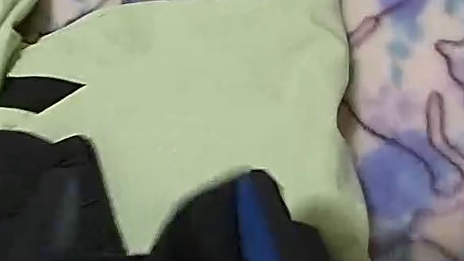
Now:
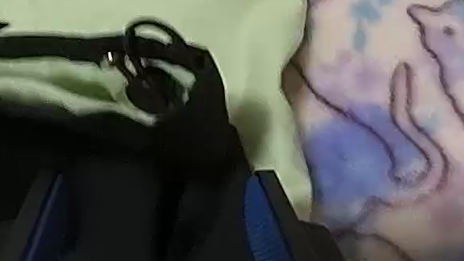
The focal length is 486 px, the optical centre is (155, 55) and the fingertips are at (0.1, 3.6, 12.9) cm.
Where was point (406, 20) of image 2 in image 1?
[434, 55]
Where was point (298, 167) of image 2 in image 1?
[355, 190]
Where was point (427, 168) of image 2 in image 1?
[461, 179]
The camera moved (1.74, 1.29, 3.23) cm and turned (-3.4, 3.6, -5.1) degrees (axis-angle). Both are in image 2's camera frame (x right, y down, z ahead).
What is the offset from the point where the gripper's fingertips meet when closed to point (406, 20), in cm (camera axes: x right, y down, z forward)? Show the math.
In image 1: (434, 55)
Lens distortion: too large to triangulate
Depth ≈ 18.0 cm
Right of the camera ≈ 10.3 cm
Down from the camera ≈ -1.4 cm
Offset = (right, down, depth) − fingertips = (10.3, -1.4, 18.0) − (0.1, 3.6, 12.9) = (10.2, -5.0, 5.1) cm
Between the fingers? no
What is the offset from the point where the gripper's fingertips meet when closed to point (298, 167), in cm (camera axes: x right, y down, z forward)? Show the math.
In image 1: (355, 190)
Lens distortion: too large to triangulate
Depth ≈ 15.9 cm
Right of the camera ≈ 4.9 cm
Down from the camera ≈ 3.8 cm
Offset = (right, down, depth) − fingertips = (4.9, 3.8, 15.9) − (0.1, 3.6, 12.9) = (4.8, 0.2, 3.0) cm
Between the fingers? no
